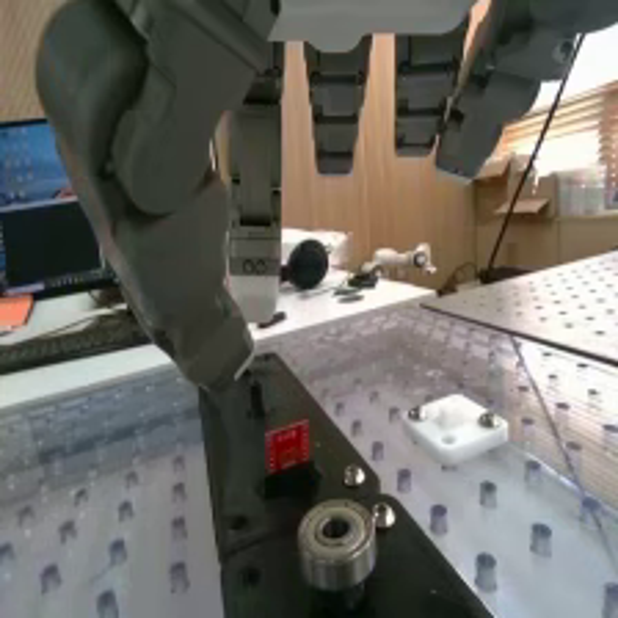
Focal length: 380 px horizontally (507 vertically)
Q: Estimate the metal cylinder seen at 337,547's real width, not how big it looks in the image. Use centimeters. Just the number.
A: 2.2
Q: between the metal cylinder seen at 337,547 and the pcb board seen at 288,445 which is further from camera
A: pcb board
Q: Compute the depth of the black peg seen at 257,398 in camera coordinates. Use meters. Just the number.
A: 0.229
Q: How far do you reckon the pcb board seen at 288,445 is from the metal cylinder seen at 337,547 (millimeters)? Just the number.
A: 58
